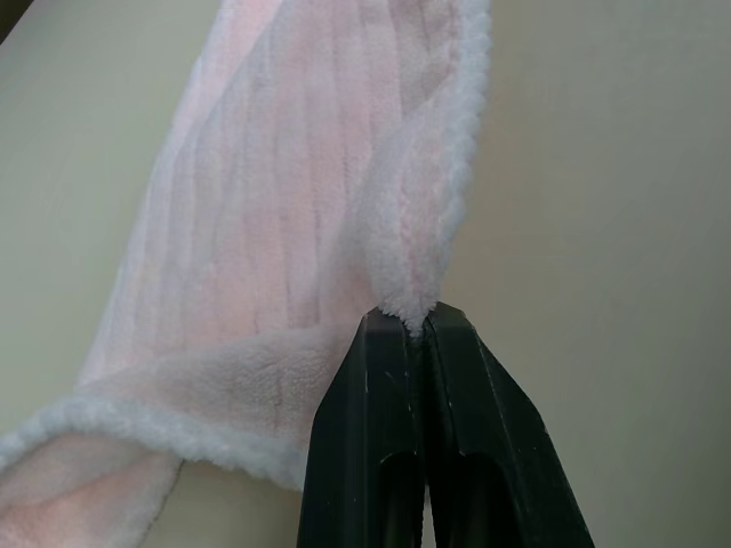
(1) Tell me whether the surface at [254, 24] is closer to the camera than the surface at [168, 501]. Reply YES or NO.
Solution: NO
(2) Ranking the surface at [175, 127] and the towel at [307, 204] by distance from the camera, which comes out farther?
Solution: I think the surface at [175, 127].
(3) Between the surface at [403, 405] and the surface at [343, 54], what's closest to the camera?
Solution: Closer: the surface at [403, 405]
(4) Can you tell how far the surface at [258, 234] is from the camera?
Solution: It's about 146 mm away.
